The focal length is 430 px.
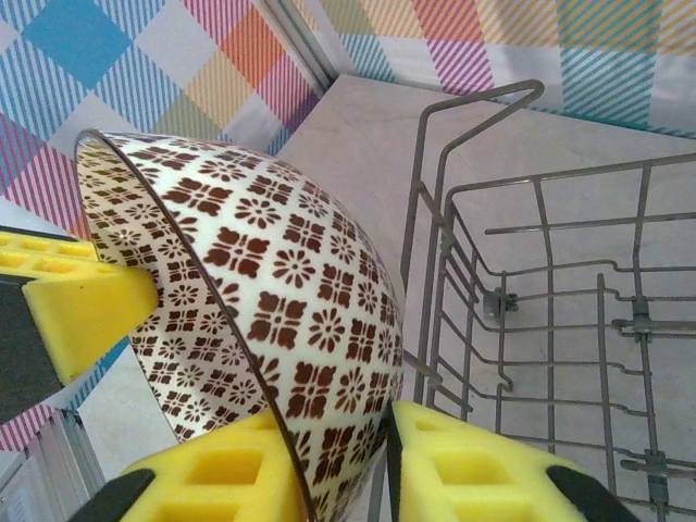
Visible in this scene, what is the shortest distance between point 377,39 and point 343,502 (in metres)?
0.640

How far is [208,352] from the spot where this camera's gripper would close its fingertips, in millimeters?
87

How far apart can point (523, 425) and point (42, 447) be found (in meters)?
0.709

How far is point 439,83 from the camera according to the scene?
1.969ft

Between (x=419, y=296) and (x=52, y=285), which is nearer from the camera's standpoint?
(x=52, y=285)

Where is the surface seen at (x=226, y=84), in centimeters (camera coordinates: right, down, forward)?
(-18.3, -28.1, 67.1)

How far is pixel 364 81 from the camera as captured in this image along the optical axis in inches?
27.33

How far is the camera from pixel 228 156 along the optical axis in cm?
9.0

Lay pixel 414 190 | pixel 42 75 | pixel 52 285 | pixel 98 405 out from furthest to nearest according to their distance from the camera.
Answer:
1. pixel 98 405
2. pixel 42 75
3. pixel 414 190
4. pixel 52 285

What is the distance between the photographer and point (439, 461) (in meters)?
0.069

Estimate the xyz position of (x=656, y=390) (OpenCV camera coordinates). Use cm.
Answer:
(24.6, 10.1, 33.2)

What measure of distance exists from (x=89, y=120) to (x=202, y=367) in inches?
21.30

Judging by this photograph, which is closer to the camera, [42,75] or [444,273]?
[444,273]

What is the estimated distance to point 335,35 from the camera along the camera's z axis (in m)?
0.661

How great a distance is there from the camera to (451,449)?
70 millimetres

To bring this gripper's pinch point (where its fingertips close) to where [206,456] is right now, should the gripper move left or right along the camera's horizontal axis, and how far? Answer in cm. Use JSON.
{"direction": "left", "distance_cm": 2.4}

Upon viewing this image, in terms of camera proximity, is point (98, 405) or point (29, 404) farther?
point (98, 405)

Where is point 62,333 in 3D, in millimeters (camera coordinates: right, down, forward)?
(-83, 21, 126)

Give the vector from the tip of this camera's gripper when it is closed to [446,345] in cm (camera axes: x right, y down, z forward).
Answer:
(10.3, 4.8, 33.7)

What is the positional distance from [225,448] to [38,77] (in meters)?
0.614

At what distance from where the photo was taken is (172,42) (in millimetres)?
593

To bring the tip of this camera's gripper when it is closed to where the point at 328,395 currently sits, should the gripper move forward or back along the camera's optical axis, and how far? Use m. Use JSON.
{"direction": "back", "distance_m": 0.019}

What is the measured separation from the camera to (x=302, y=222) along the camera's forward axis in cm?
8.4

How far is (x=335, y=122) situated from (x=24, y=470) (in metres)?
0.730

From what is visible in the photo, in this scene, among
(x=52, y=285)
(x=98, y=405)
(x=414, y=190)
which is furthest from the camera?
(x=98, y=405)

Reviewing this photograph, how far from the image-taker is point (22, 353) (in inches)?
4.84

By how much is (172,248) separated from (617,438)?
0.358 meters
